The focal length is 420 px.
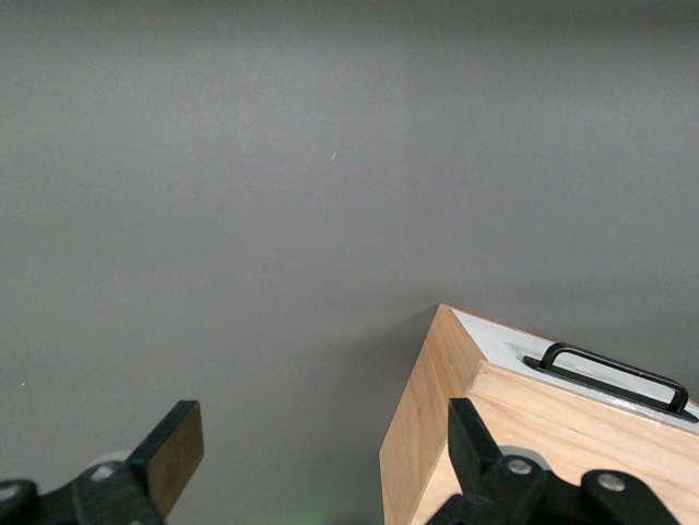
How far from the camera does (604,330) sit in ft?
2.023

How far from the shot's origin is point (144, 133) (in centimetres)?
56.7

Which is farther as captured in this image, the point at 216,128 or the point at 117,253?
the point at 117,253

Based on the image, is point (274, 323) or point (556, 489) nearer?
point (556, 489)

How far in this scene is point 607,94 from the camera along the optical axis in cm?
55.0

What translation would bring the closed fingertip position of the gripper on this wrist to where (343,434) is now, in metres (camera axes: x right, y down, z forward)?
(-0.004, 0.198, 0.493)

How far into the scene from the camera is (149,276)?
1.996 feet

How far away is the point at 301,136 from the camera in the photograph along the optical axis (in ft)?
1.855

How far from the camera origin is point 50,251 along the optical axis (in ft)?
1.975

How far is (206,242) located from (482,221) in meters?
0.386

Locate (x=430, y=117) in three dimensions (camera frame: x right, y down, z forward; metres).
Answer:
(0.103, -0.198, 0.559)

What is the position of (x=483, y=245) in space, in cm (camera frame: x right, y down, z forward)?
(18.3, -3.0, 59.3)

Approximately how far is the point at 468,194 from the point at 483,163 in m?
0.045

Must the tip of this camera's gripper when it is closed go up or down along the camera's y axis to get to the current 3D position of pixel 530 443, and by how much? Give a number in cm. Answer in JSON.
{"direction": "down", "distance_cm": 11.3}

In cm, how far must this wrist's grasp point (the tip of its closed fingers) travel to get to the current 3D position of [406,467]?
38.9

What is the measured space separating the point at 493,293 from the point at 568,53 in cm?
33.0

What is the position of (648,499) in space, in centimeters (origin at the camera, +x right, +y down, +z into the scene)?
(6.6, 5.1, 9.3)

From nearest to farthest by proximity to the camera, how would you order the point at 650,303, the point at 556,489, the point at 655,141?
the point at 556,489 → the point at 655,141 → the point at 650,303

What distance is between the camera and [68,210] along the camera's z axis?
59.0 centimetres

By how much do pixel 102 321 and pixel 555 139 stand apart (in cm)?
69.2

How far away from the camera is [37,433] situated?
0.663m

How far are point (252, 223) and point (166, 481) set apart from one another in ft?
1.608

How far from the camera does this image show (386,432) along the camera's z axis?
0.651m

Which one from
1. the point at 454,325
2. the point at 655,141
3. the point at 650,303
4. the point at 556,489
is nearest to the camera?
the point at 556,489

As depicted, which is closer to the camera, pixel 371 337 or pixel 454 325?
pixel 454 325

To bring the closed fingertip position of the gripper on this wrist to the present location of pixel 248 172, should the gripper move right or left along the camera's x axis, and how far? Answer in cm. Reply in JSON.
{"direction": "left", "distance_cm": 13.2}

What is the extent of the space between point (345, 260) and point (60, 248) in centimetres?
40.9
